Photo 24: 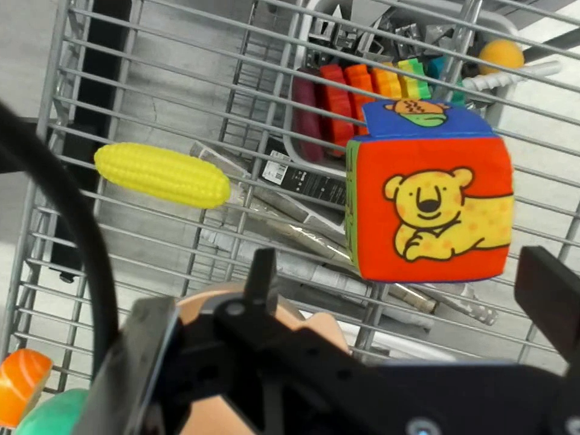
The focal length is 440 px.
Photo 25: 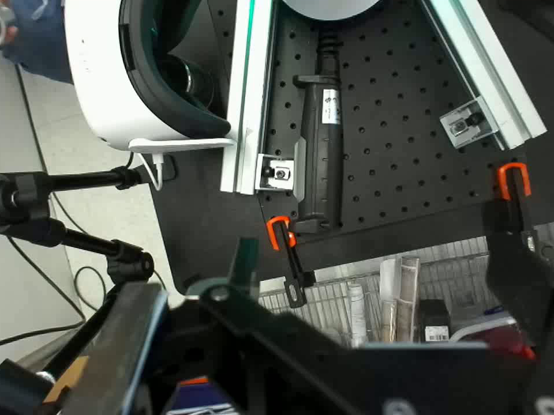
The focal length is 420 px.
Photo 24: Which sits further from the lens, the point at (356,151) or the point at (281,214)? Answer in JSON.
{"answer": "point at (281,214)"}
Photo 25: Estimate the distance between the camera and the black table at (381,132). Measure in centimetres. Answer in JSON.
{"answer_cm": 49.2}
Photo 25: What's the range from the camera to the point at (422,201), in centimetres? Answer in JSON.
{"answer_cm": 48.5}
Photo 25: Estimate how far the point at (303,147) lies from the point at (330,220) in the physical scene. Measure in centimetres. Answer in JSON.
{"answer_cm": 9.1}
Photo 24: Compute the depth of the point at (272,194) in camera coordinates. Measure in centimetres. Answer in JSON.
{"answer_cm": 86.7}
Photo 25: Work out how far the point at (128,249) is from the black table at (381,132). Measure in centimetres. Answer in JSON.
{"answer_cm": 32.8}
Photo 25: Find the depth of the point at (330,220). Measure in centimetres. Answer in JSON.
{"answer_cm": 48.0}
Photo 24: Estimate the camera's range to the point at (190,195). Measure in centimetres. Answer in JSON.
{"answer_cm": 29.7}
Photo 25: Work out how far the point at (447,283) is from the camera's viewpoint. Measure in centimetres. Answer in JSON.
{"answer_cm": 111.5}
